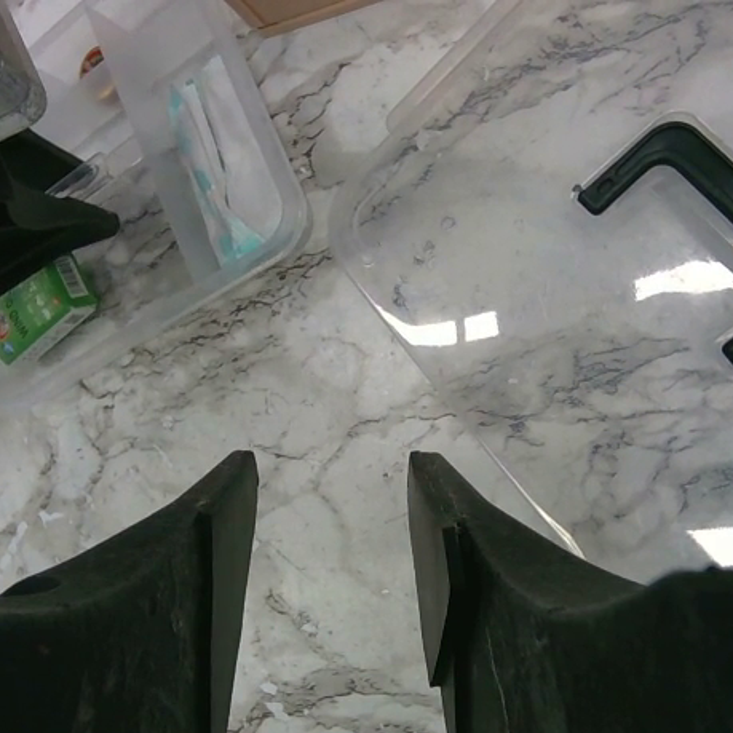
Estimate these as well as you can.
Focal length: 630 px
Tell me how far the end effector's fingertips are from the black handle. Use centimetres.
15.5
